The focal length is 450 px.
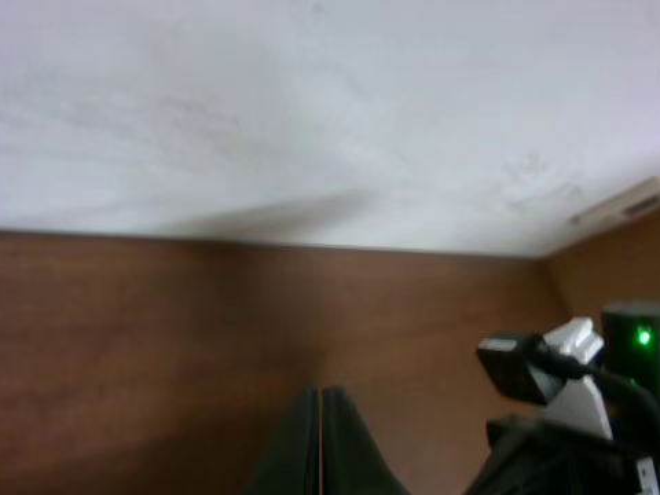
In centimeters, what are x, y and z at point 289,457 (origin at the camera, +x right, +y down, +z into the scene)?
(-0.6, 3.0, 6.4)

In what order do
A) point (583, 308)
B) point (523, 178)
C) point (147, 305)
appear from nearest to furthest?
point (147, 305) → point (523, 178) → point (583, 308)

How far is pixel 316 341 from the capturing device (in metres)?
0.417

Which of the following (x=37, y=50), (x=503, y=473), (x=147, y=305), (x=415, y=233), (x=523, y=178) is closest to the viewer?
(x=37, y=50)

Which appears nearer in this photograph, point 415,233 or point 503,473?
point 503,473

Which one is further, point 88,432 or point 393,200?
point 393,200

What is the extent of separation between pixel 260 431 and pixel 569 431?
0.693 feet

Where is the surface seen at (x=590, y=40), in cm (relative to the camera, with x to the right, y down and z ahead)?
(16.5, -13.1, 28.1)

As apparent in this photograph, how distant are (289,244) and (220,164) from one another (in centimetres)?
17.4

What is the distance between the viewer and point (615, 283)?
2.678ft

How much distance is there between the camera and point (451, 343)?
0.561 meters

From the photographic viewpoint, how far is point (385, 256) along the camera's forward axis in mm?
555

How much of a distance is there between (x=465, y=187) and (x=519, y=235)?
0.311 m

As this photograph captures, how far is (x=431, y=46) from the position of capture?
243 mm

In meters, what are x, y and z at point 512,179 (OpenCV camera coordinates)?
(0.191, -0.072, 0.470)

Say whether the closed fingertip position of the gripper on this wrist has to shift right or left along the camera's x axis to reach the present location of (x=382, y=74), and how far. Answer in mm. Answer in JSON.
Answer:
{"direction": "right", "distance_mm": 32}

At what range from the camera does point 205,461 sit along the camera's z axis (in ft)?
0.989

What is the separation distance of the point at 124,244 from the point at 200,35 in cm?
19.7

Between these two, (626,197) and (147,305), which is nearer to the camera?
(147,305)

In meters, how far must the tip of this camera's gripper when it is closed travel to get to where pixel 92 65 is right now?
0.183

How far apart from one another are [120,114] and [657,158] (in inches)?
23.33

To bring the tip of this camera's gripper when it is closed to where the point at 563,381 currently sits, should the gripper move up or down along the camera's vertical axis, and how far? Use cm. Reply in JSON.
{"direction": "down", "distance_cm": 4.6}

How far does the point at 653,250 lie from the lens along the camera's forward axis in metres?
0.763

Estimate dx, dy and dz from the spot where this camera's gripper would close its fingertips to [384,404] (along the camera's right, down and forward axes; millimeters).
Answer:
(55, 119, 339)

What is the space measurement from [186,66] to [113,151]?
0.077m

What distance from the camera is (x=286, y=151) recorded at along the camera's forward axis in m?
0.302

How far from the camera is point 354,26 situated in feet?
0.708
